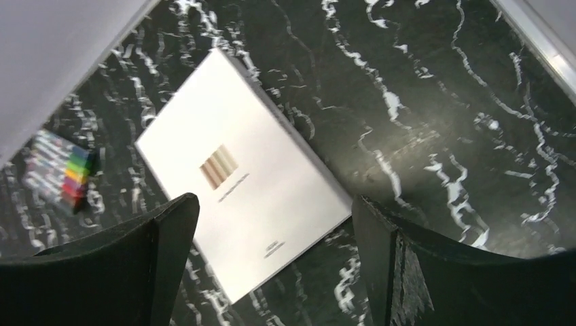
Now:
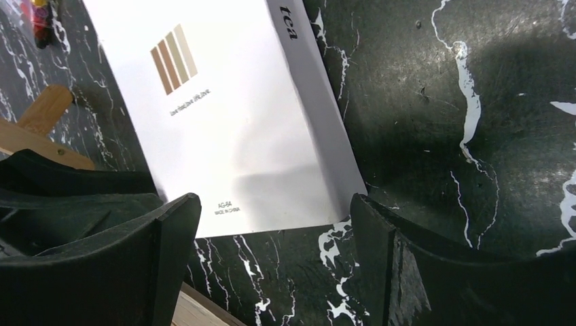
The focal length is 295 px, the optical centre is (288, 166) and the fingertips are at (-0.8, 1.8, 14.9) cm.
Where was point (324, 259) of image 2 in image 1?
[343, 306]
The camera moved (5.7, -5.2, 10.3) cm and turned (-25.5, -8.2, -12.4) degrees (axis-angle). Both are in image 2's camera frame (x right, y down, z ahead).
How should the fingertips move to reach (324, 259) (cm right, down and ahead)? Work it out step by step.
Same point in image 1: (343, 306)
Lens distortion: small
With the camera's turn undone = (343, 306) rotated by (25.5, 8.2, 12.4) degrees = (364, 180)
Disparity in y = 180 − 259 = -79 px
Pixels from centre = 180 − 166 = 14 px
Depth = (focal length × move down − pixels from centre × move ahead) ÷ disparity = (295 × (-5.2) − 14 × 10.3) ÷ (-79) = (-1534 − 144.2) ÷ (-79) = -1678.2 ÷ (-79) = 21.2 cm
Right of the camera = (x − centre x) × depth ÷ focal length = (324 − 288) × 21.2 ÷ 295 = 2.6 cm
Down from the camera = (y − centre y) × depth ÷ focal length = (259 − 166) × 21.2 ÷ 295 = 6.7 cm
Offset = (right, down, depth) − fingertips = (2.6, 6.7, 21.2) − (-0.8, 1.8, 14.9) = (3.4, 4.9, 6.3) cm
Between the fingers? no
